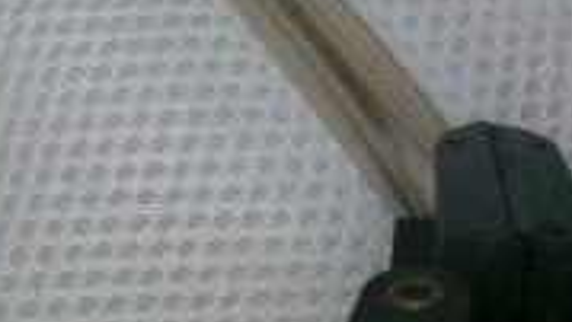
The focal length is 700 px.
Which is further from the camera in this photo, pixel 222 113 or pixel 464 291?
pixel 222 113

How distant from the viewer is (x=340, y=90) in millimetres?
120

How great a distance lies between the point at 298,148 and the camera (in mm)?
118

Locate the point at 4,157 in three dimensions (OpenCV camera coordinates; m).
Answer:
(-0.047, -0.001, 0.131)

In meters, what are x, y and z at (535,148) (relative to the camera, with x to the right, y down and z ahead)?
(0.032, -0.002, 0.087)

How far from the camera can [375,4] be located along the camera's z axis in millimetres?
120

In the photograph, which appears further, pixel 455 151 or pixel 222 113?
pixel 222 113

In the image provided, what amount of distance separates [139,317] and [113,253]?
0.012 m

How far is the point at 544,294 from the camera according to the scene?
0.230ft

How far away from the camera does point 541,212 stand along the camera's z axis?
0.243 ft

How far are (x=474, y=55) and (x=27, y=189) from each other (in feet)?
0.260

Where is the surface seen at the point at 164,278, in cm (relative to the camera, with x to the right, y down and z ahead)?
(-1.9, 1.9, 12.0)

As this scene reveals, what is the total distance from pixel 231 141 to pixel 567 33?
0.060m

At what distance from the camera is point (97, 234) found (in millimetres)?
124

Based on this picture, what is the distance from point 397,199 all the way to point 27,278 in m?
0.064

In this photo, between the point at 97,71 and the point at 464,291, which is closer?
the point at 464,291

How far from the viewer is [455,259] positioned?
73 millimetres

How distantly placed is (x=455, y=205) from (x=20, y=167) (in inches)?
3.23

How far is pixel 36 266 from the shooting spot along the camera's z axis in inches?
4.94

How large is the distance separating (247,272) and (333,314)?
0.024 metres

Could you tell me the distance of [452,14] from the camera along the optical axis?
11.6 centimetres
